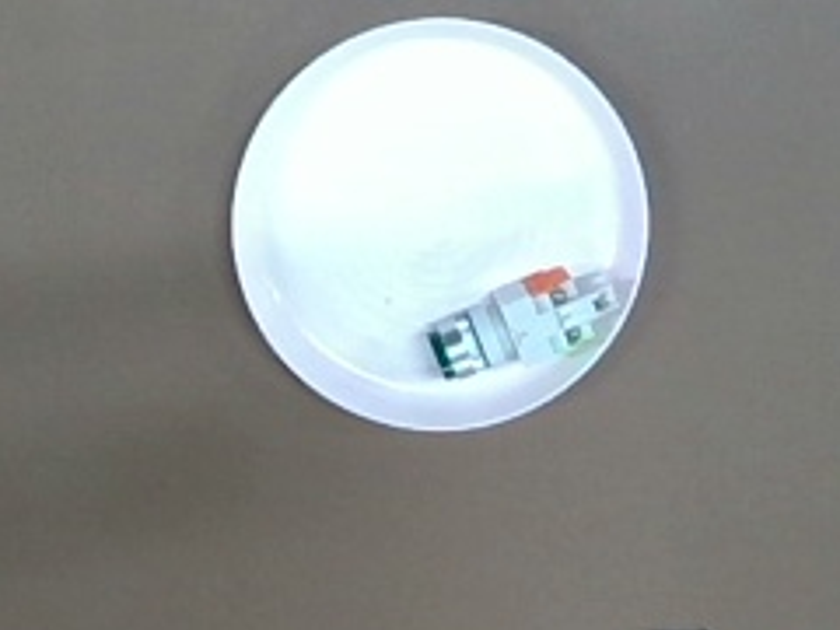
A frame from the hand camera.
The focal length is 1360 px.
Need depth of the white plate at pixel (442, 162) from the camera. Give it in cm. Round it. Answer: 61 cm
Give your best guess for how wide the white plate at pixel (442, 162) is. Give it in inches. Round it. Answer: 7 in
